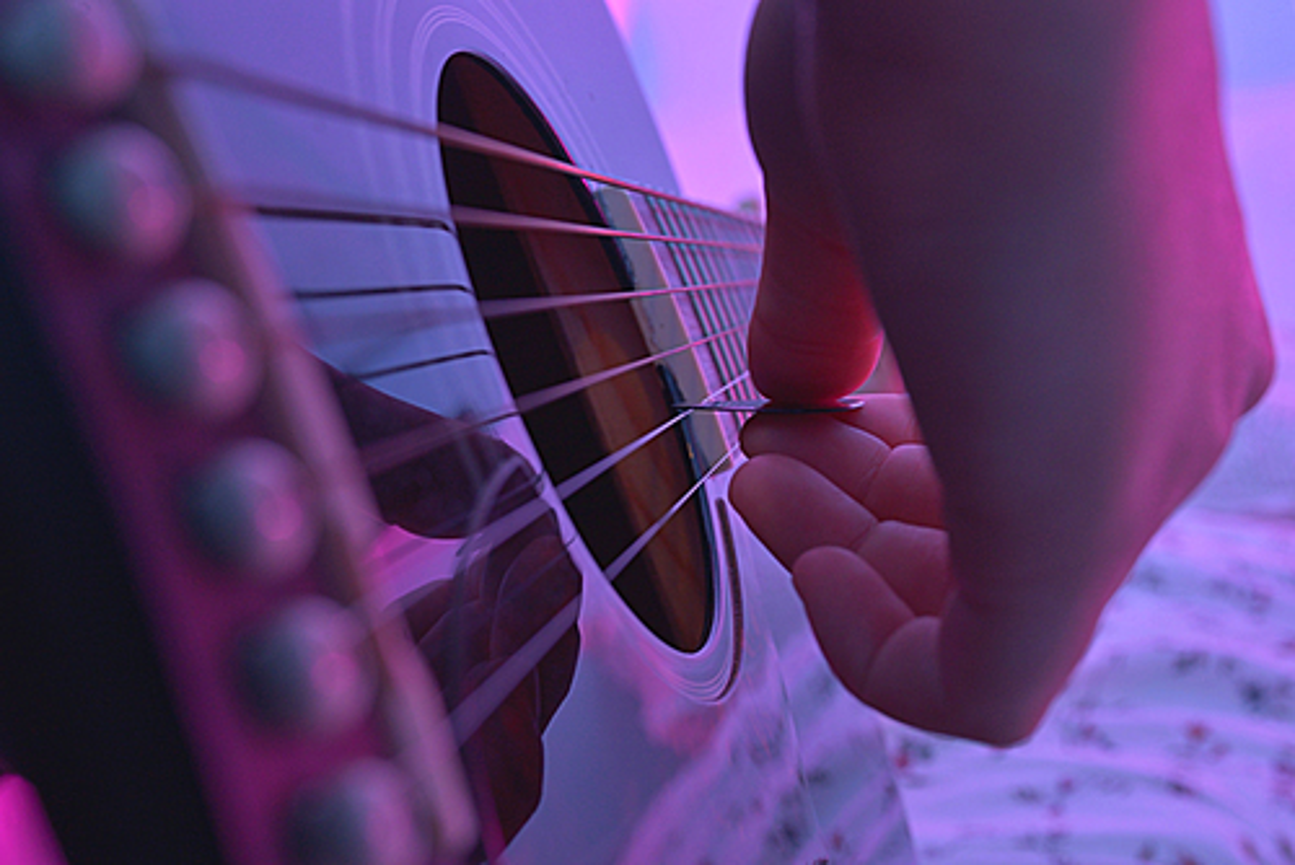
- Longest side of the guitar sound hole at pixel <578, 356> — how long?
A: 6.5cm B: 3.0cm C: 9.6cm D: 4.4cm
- C
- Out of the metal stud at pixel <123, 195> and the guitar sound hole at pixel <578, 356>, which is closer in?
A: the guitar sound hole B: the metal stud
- B
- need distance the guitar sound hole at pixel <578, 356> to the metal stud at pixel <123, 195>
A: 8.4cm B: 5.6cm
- A
